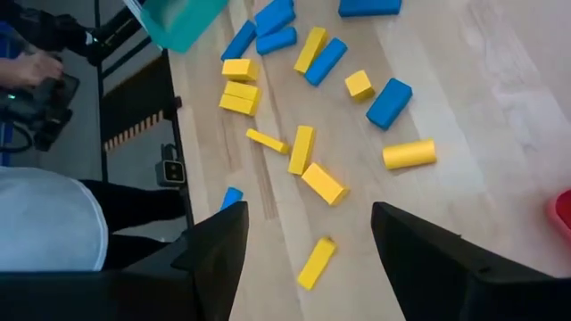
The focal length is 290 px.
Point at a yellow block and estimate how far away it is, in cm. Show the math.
Pixel: (324, 250)
Opposite edges: (302, 287), (330, 239)
Size in the image = √((330 − 302)² + (287 − 239)²) = 56 px
True size ≈ 8.2 cm
Depth = focal length × true size ÷ size in the image = 290 × 8.2 ÷ 56 = 42.5 cm
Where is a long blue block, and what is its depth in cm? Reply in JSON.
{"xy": [274, 41], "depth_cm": 49.9}
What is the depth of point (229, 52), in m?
0.55
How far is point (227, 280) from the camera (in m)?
0.08
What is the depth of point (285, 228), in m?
0.46
